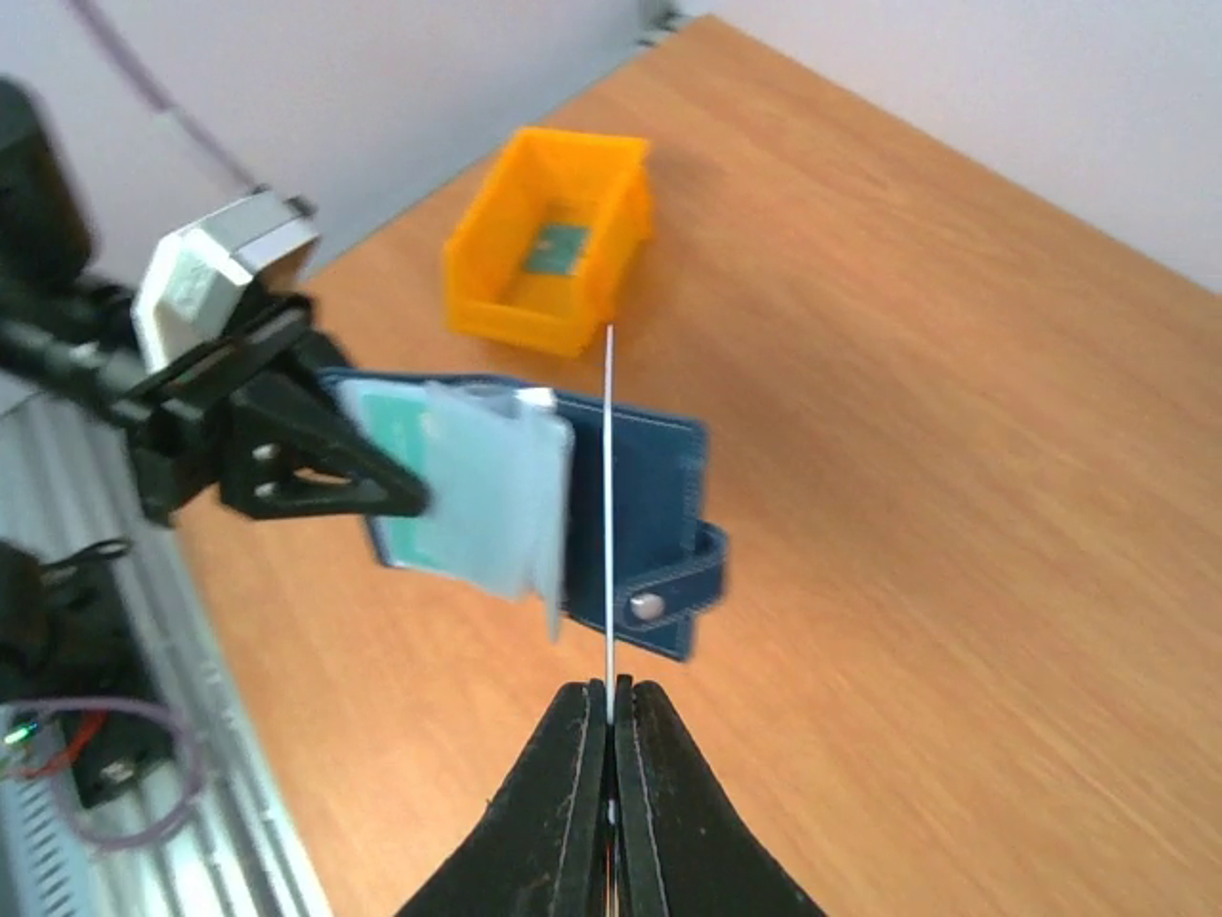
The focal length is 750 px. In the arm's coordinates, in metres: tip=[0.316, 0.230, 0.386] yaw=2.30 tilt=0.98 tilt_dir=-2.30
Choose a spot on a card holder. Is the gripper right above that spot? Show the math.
Card holder: at (669, 553)
Spot straight below the gripper: (610, 719)
Offset right in the picture ≈ -0.005 m (measured parallel to the ground, though from here the point appears right of the landing spot)
Offset up in the picture ≈ 0.083 m
Picture right, in the arm's axes = (cos(yaw), sin(yaw)) = (cos(2.30), sin(2.30)) = (-0.666, 0.746)
Picture up, in the arm's axes = (-sin(yaw), cos(yaw)) = (-0.746, -0.666)
Move = offset right × picture right + offset up × picture up = -0.005 × (-0.666, 0.746) + 0.083 × (-0.746, -0.666) = (-0.059, -0.059) m
Target = tip + move = (0.316, 0.230) + (-0.059, -0.059) = (0.257, 0.171) m
Length of the move = √((-0.059)² + (-0.059)²) = 0.083 m
Lined up (within 0.02 m)? 0.083 ≥ 0.02, so no
